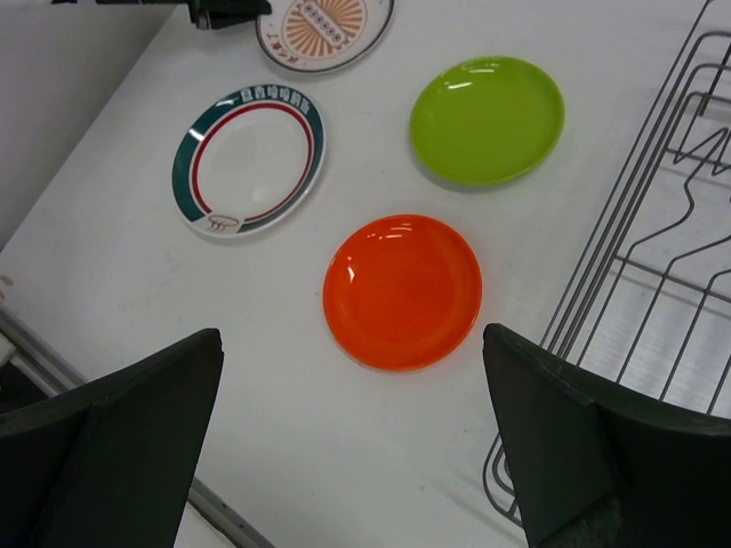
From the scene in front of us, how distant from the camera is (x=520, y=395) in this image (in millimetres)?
114

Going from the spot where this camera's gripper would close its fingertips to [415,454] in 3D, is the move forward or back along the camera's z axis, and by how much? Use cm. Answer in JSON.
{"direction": "forward", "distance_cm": 23.9}

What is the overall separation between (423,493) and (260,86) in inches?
18.88

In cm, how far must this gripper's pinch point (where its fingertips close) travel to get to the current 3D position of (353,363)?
28.6

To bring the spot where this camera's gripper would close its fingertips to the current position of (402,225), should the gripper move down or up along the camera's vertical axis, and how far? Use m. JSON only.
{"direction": "up", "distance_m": 0.070}

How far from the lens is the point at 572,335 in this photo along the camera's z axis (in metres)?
0.381

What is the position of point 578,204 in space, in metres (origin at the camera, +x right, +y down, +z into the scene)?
(0.194, -0.067, 0.413)

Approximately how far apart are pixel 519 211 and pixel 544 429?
35.7cm

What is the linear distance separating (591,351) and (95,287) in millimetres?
552

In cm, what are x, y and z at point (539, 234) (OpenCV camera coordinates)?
(15.9, -3.9, 41.5)

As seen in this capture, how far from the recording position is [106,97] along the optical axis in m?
0.693

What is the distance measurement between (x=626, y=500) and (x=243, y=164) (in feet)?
1.734

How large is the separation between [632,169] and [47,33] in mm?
734

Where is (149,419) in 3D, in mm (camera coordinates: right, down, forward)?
(-48, 31, 98)

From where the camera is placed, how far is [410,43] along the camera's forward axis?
0.525 meters

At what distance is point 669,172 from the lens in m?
0.398

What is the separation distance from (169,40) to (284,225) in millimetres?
384

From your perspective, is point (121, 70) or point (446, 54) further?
point (121, 70)

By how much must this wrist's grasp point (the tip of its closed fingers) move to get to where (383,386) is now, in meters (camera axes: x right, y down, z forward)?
(0.019, 0.081, 0.265)

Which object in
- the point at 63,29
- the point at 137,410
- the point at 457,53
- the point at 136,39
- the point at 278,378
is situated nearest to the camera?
the point at 137,410

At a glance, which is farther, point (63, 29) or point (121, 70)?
point (121, 70)

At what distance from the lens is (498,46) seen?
0.490 m

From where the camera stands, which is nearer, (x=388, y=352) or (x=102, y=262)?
(x=388, y=352)

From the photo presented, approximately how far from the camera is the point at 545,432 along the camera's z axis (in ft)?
0.324

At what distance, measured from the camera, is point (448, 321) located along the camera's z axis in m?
0.407

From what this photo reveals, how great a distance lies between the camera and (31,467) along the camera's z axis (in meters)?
0.064

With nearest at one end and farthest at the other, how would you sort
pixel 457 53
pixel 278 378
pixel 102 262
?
pixel 278 378
pixel 457 53
pixel 102 262
